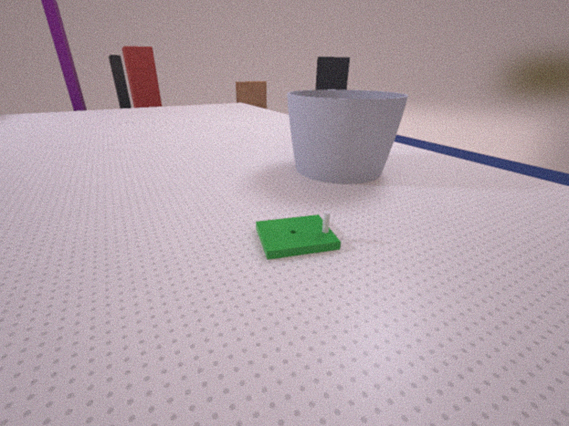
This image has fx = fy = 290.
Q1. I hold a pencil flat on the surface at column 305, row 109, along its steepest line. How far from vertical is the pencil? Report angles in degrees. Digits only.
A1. 5

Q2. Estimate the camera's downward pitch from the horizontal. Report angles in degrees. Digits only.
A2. 27

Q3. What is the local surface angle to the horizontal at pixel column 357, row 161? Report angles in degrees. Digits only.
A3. 80

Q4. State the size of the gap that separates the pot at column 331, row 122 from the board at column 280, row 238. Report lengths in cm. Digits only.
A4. 15.2

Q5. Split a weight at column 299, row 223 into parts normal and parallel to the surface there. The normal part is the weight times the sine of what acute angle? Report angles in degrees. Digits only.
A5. 90

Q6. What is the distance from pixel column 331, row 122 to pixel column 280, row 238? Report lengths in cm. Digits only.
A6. 23.9

